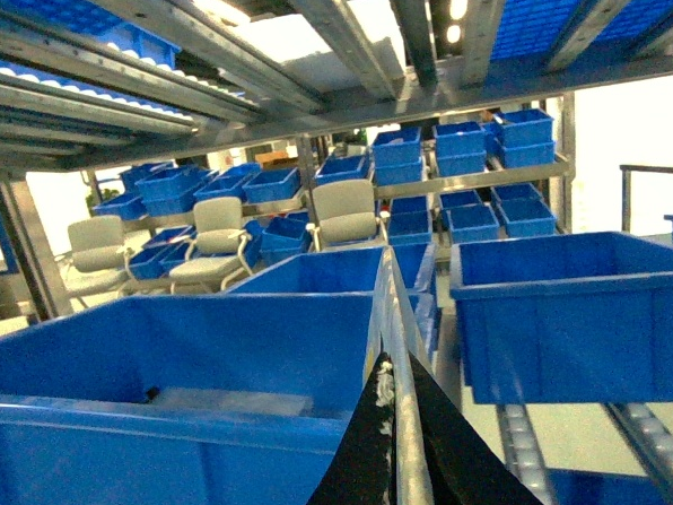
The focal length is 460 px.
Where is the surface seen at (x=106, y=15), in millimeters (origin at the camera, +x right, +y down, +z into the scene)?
(-243, -252, 494)

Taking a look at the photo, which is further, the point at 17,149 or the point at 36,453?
the point at 17,149

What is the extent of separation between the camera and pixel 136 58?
1.973ft

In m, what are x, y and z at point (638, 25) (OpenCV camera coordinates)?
(0.474, -0.357, 0.701)

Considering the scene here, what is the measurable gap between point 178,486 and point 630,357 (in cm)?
55.4

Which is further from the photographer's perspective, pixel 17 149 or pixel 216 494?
pixel 17 149

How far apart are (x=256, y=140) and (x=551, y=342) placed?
76.9 centimetres

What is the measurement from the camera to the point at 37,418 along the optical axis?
1.093 feet

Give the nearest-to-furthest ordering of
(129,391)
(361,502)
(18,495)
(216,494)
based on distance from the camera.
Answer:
(361,502) → (216,494) → (18,495) → (129,391)

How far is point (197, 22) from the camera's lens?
1.578 feet

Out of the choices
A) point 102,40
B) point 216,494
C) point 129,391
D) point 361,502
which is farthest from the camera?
point 129,391

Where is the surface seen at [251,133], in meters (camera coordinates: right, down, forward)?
(-0.183, -0.256, 0.991)

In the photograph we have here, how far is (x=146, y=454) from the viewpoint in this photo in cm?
32.4

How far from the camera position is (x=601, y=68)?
816 mm

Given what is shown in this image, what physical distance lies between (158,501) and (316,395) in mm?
332

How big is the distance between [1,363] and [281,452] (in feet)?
1.357

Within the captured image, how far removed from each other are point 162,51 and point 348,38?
0.282 meters

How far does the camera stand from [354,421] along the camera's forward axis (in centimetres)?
7.3

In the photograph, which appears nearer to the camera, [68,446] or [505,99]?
[68,446]

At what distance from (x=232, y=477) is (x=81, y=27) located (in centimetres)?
49.6

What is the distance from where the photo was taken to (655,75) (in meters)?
0.838

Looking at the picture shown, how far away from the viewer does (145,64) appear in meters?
0.621

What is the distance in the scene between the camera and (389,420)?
7.3 cm
